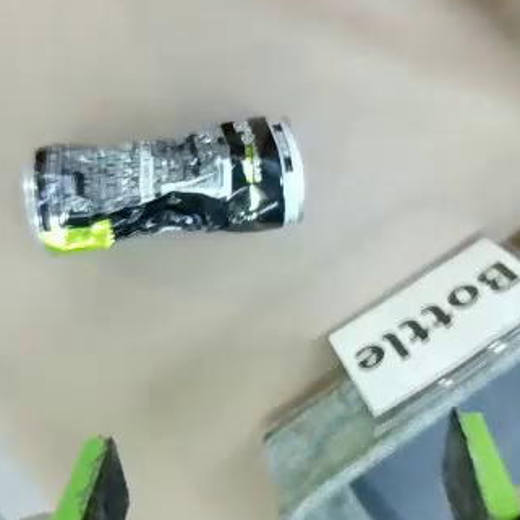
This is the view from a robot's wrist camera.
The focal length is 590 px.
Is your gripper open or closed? Open
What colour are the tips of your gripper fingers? They are bright green and black.
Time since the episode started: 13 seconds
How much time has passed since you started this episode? 13 seconds
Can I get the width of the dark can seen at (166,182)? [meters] around 0.047 m
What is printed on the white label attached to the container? The word "Bottle"
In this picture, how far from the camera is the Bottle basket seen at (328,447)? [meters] around 0.275 m
